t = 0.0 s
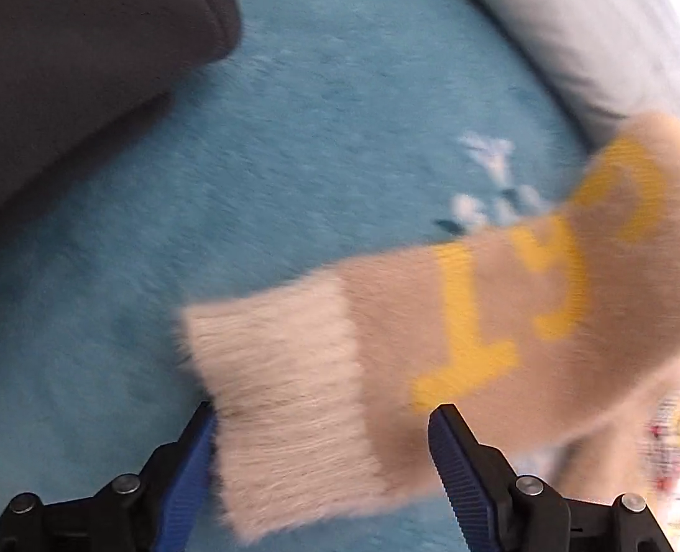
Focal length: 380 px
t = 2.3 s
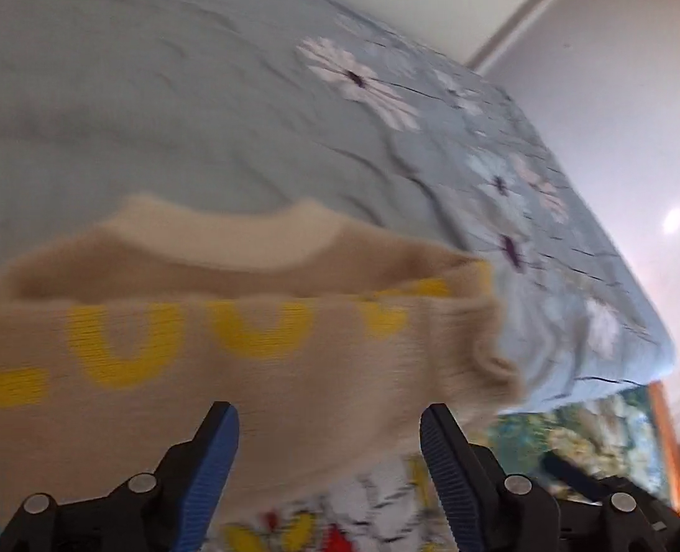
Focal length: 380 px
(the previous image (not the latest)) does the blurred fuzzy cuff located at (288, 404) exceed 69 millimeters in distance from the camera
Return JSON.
{"value": true}
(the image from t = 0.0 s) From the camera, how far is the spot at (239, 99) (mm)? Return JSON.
{"value_mm": 132}
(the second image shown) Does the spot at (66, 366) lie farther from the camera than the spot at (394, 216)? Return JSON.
{"value": false}
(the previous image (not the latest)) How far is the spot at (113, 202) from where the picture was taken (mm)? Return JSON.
{"value_mm": 113}
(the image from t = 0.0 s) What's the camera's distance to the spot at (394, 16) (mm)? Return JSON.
{"value_mm": 171}
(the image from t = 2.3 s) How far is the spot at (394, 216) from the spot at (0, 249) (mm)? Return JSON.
{"value_mm": 308}
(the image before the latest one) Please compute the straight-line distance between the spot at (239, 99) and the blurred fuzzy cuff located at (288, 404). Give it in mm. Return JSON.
{"value_mm": 112}
